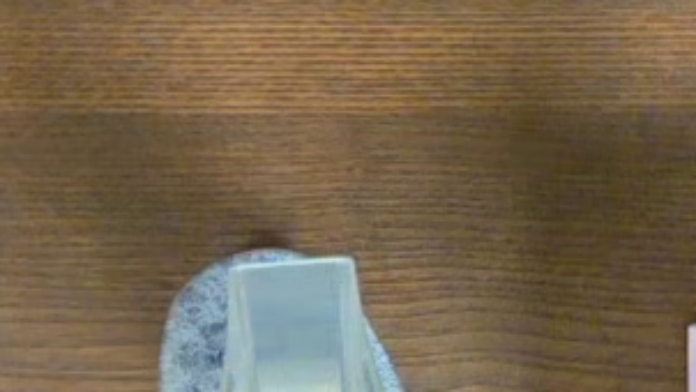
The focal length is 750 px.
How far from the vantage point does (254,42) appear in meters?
0.24

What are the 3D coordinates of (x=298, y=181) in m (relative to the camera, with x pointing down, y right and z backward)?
(-0.005, -0.016, -0.242)

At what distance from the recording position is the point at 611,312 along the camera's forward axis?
0.800ft

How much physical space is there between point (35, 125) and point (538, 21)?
6.58 inches

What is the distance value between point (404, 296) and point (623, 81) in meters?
0.10

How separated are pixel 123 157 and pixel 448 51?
11.1cm

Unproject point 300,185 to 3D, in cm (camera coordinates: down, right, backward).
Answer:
(-0.3, -1.5, -24.2)

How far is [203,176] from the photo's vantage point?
0.24 metres

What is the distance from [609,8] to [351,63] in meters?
0.09

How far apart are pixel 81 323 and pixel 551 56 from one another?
0.575 ft

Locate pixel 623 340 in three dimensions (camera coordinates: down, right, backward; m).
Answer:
(0.047, 0.089, -0.244)

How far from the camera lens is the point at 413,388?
9.41 inches

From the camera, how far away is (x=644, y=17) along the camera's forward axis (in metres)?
0.25

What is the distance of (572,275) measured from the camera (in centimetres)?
24.4

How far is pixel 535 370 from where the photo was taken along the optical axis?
24.1 centimetres

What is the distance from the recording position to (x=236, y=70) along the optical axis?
0.24 metres

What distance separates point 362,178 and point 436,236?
3.0cm

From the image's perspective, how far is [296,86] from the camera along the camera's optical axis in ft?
0.80
